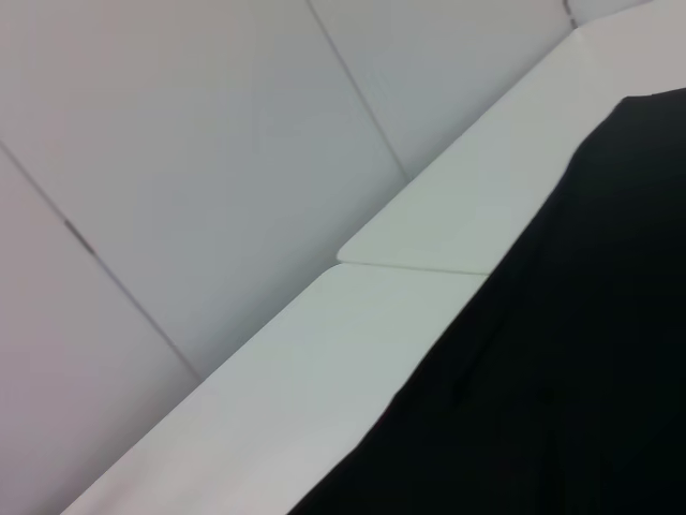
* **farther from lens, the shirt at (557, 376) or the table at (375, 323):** the table
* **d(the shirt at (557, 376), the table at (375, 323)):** 22.5 centimeters
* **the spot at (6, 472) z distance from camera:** 68.5 centimeters
